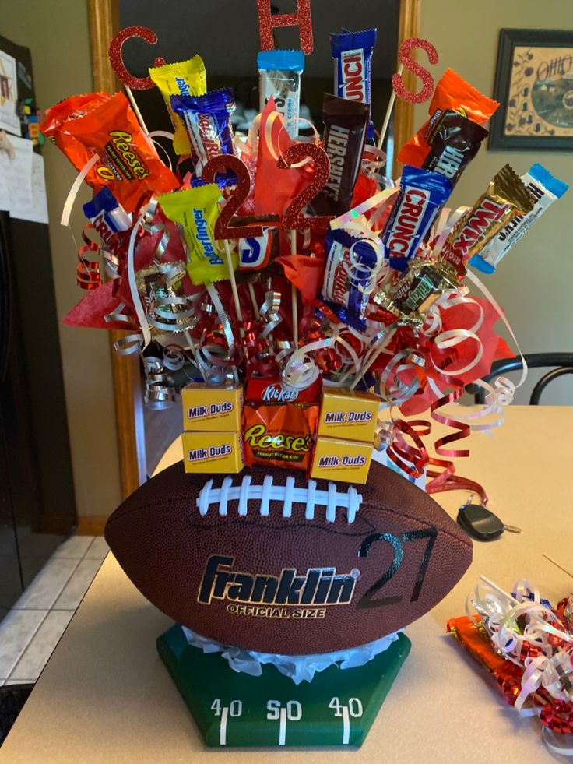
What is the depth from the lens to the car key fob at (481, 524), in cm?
93.0
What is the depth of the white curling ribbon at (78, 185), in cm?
56.7
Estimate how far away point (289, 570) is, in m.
0.571
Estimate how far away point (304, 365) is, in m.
0.541
